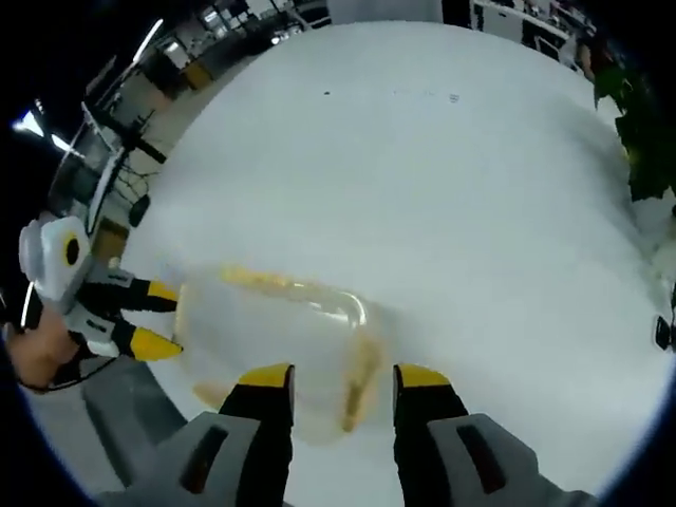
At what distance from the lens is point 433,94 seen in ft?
0.817

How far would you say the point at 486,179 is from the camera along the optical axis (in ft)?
0.639

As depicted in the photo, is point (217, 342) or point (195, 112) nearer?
point (217, 342)

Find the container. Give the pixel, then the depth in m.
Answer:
(275, 329), 0.215 m

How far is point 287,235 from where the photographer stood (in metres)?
0.241

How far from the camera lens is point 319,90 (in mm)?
320

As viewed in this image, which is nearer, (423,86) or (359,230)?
(359,230)

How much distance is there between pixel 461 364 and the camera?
0.517 feet

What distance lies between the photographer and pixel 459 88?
0.794ft

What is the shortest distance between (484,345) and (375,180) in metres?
0.198

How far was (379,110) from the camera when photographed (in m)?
0.263

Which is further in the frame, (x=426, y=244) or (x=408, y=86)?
(x=408, y=86)

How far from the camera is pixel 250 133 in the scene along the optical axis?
332 mm

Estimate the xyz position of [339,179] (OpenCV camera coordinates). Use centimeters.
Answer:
(-0.3, -9.2, 24.3)

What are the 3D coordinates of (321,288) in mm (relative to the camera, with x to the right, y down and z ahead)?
(-20, 28, 213)

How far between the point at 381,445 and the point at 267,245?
0.243 meters

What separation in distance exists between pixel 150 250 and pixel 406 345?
496mm

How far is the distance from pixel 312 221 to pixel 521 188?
0.241 meters
